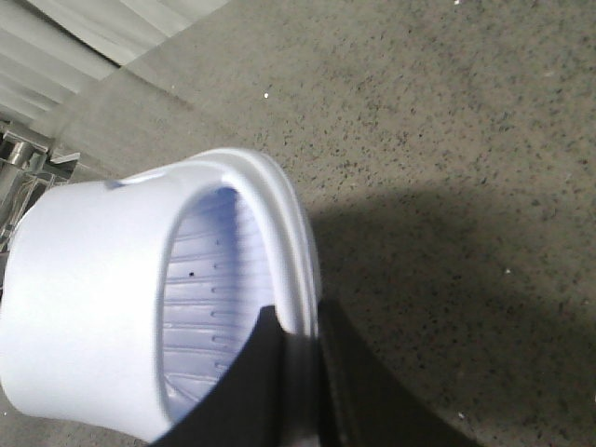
<question>Hey, which is nearer the camera, the surface at (579, 372) or the surface at (528, 83)? Answer in JSON.</question>
<answer>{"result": "surface at (579, 372)"}</answer>
<question>Relative to the camera, is the surface at (39, 97) farther off than the surface at (54, 381)? Answer in JSON.</question>
<answer>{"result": true}</answer>
<question>What is the distance between the camera and the surface at (419, 185)? In cm, please. Roughly is fine. Answer in JSON.</question>
<answer>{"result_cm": 25}</answer>
<question>Is it the case that the surface at (389, 310) lies farther from the camera than the surface at (60, 105)? Answer in JSON.</question>
<answer>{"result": false}</answer>
<question>Find the distance between the surface at (54, 381) and the surface at (389, 310). In cm, please. Roughly is fine. Answer in JSON.</question>
<answer>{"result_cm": 15}</answer>
